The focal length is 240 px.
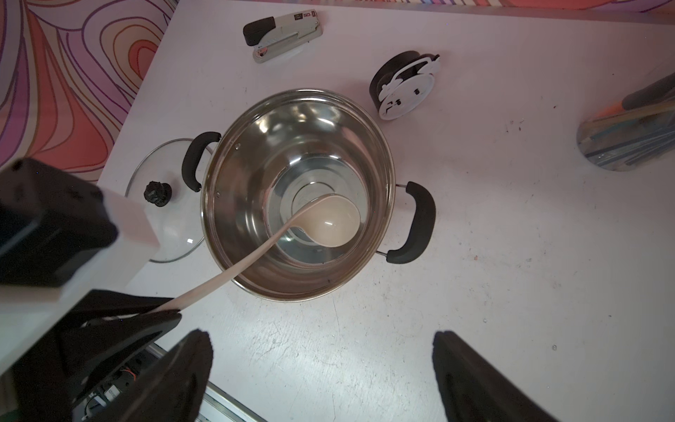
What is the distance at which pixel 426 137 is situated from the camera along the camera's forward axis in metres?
0.389

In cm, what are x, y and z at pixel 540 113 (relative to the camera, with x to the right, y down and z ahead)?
(32.3, -13.5, 35.4)

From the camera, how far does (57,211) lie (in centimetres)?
8.0

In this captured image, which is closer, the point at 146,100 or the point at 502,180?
the point at 502,180

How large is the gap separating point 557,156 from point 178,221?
654mm

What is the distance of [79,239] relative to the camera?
87mm

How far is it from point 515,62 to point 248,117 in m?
0.431

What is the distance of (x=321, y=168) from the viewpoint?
16.62 inches

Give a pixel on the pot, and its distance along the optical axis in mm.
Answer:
(238, 183), 385 mm

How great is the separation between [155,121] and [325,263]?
0.510 m

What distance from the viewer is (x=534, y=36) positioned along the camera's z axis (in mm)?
378

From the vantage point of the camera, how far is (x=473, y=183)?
1.173 feet

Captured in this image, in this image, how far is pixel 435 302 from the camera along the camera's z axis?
34.0cm

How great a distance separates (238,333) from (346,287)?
0.660 ft

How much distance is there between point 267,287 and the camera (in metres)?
0.298

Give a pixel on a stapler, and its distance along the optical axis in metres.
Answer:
(283, 34), 0.467 metres

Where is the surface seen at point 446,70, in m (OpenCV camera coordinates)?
(0.206, -0.223, 0.403)

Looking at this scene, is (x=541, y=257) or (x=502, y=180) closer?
(x=541, y=257)

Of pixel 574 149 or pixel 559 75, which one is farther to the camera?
pixel 559 75
